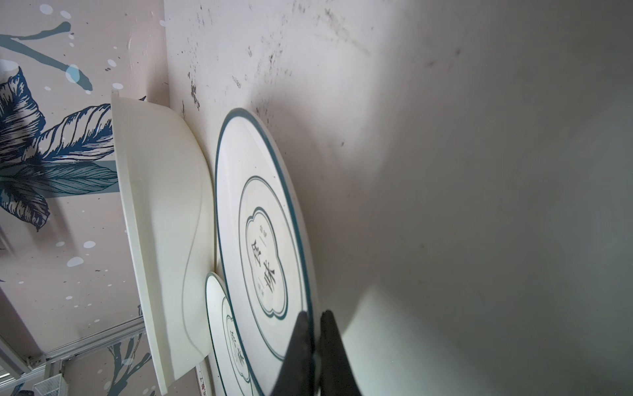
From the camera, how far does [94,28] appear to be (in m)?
0.38

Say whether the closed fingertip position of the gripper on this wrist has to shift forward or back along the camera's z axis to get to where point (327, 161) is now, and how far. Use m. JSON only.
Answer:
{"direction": "forward", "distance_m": 0.019}

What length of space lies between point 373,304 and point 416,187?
0.06 m

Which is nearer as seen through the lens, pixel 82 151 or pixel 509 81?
pixel 509 81

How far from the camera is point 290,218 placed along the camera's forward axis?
0.09m

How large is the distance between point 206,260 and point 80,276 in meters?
0.60

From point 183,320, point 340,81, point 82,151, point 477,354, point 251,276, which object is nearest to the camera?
point 477,354

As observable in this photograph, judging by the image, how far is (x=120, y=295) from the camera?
0.73m

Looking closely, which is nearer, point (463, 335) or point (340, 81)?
point (463, 335)

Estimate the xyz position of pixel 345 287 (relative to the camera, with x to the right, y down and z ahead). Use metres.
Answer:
(0.016, 0.046, 0.116)

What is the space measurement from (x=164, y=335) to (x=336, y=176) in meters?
0.34

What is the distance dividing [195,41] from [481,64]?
320 mm

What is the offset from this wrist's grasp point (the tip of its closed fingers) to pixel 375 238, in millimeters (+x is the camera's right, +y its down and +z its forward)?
(27, -33, 2)

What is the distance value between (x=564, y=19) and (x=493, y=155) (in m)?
0.03

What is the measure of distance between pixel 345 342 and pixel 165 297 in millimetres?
260

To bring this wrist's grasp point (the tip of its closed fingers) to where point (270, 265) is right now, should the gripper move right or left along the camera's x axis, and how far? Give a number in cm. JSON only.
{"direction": "left", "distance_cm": 2.8}

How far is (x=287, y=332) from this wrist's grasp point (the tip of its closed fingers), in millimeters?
55

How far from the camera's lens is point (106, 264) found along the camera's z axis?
64.3cm

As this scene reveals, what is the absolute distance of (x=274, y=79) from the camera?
143 mm

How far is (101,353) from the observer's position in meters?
0.75

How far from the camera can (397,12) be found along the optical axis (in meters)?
0.08

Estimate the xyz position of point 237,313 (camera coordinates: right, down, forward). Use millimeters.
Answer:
(-69, 99, 197)

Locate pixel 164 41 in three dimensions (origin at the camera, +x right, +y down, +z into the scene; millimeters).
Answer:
(-294, -279, 432)

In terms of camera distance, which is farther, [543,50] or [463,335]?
[463,335]

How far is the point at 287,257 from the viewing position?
12.9cm

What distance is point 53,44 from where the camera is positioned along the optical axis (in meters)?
0.37

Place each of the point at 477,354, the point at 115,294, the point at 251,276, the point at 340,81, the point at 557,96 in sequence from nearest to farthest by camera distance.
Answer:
the point at 557,96
the point at 477,354
the point at 340,81
the point at 251,276
the point at 115,294
